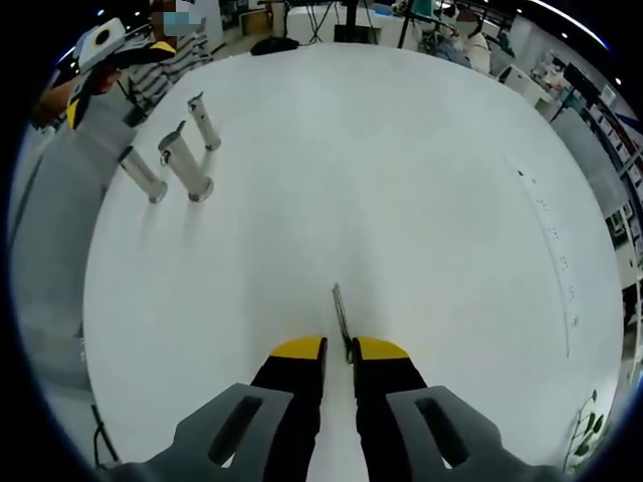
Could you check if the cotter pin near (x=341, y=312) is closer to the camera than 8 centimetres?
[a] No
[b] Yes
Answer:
[a] No
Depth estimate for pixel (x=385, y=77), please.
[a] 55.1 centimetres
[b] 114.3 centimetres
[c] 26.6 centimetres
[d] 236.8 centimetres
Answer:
[c] 26.6 centimetres
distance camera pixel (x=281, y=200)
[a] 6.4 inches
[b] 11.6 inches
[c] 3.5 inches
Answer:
[a] 6.4 inches
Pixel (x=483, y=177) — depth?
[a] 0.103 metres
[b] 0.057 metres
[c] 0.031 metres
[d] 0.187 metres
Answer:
[d] 0.187 metres
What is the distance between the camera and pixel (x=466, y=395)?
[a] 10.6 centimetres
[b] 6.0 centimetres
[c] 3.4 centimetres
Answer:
[a] 10.6 centimetres
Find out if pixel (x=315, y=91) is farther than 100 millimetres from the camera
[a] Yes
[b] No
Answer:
[a] Yes
